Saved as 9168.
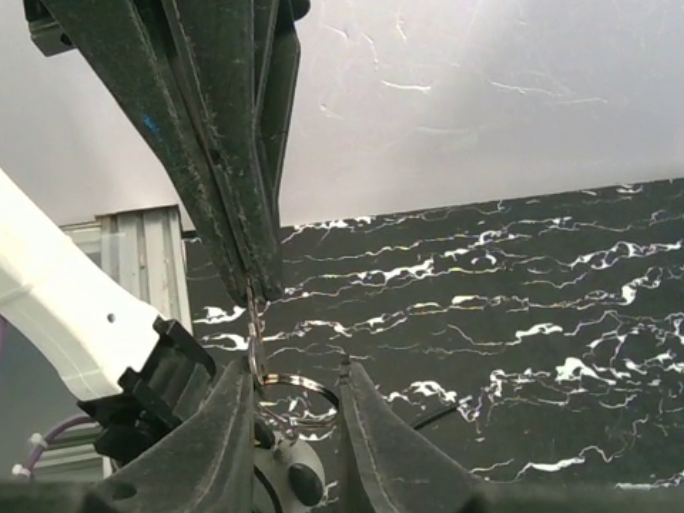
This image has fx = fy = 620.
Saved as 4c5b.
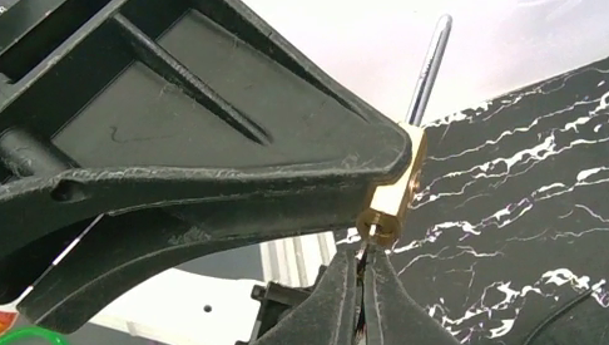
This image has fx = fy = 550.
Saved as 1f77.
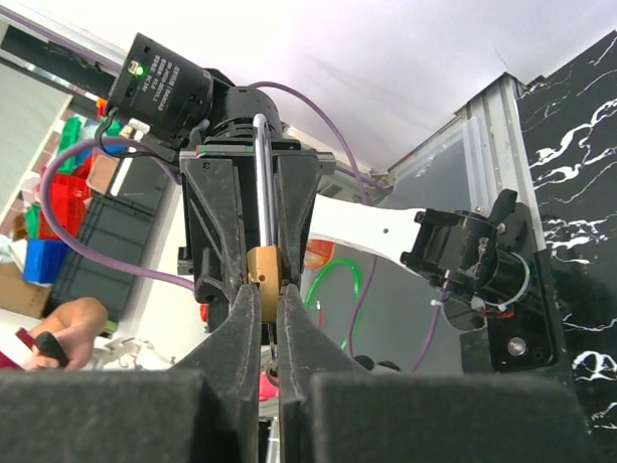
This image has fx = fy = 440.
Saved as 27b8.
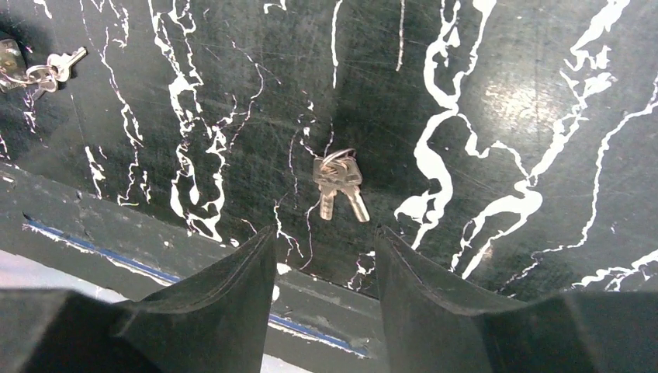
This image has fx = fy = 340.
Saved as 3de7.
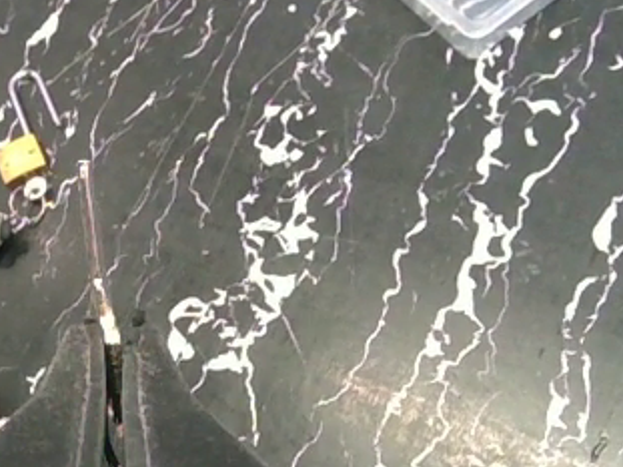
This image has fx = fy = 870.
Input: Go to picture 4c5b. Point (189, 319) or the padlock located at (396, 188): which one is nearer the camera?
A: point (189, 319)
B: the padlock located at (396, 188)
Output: B: the padlock located at (396, 188)
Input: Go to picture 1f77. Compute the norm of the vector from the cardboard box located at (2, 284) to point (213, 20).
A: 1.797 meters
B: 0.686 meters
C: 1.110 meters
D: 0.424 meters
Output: A: 1.797 meters
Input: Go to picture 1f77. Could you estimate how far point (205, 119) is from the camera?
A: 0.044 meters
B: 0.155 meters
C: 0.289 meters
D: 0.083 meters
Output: C: 0.289 meters
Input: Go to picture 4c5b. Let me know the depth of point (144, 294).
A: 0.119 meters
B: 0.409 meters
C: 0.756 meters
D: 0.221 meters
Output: B: 0.409 meters
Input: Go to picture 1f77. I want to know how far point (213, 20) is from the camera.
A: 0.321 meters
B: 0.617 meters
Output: B: 0.617 meters
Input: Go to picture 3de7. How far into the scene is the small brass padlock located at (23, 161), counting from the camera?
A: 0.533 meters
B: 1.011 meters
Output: A: 0.533 meters
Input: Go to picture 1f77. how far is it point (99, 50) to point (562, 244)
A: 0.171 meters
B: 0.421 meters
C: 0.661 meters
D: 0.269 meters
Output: C: 0.661 meters
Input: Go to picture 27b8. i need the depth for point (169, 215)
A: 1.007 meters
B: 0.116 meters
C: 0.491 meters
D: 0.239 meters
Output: D: 0.239 meters
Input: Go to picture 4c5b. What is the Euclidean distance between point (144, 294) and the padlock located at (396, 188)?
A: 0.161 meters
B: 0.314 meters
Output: B: 0.314 meters
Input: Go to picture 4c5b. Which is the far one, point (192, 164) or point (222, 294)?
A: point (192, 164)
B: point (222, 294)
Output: B: point (222, 294)
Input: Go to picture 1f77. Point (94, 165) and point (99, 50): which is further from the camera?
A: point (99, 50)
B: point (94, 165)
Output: B: point (94, 165)
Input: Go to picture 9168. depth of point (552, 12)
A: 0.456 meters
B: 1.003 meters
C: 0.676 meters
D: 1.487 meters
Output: C: 0.676 meters
